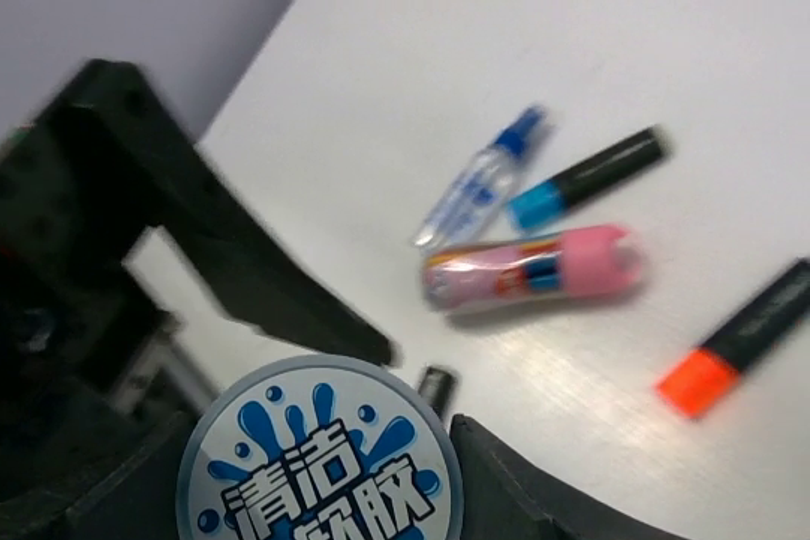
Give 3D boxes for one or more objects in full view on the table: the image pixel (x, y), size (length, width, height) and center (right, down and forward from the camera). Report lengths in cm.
- pink bottle: [604, 259]; [12.8, 3.8, 4.5]; [8.1, 0.6, 39.5] cm
- black blue highlighter: [544, 204]; [10.3, 2.4, 1.5]; [12.1, -5.5, 42.1] cm
- clear bottle blue cap: [517, 139]; [3.8, 1.9, 2.3]; [8.5, -9.6, 45.5] cm

